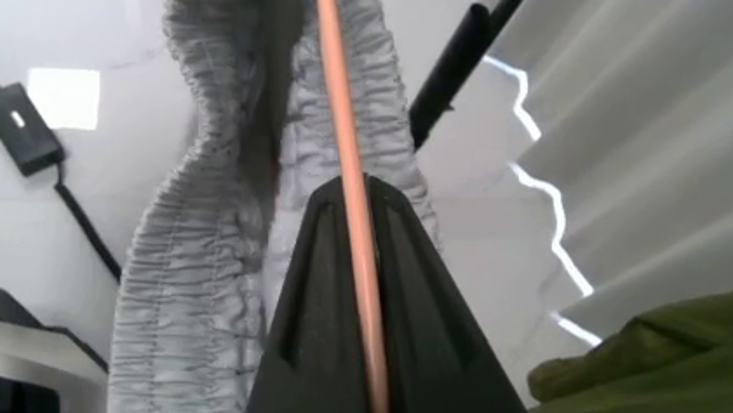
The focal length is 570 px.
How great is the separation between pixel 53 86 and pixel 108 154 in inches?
8.85

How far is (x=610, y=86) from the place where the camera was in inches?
51.78

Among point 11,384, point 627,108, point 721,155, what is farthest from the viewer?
point 627,108

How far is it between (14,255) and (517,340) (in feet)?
3.673

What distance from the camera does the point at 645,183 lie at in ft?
4.169

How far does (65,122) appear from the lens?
1226 mm

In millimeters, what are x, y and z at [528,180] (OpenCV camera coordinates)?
(435, -72, 1583)

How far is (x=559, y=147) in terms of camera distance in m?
1.486

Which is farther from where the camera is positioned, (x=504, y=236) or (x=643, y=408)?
(x=504, y=236)

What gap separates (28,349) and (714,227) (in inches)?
47.16

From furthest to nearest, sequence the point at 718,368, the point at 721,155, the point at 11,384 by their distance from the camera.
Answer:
1. the point at 721,155
2. the point at 11,384
3. the point at 718,368

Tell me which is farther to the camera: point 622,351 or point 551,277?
point 551,277

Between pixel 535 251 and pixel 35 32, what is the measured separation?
4.478ft

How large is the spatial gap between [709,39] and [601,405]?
2.793 feet

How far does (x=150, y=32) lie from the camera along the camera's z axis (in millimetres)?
1413

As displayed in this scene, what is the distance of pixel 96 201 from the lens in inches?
46.16

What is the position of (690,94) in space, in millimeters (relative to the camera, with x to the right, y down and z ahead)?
(643, -223, 1190)

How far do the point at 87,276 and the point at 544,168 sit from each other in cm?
115.8

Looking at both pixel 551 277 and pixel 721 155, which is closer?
pixel 721 155

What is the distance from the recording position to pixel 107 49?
1349 mm

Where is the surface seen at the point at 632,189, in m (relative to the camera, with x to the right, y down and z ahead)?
(0.583, -0.039, 1.303)

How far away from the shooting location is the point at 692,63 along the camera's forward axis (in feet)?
3.825

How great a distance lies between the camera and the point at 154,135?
50.73 inches
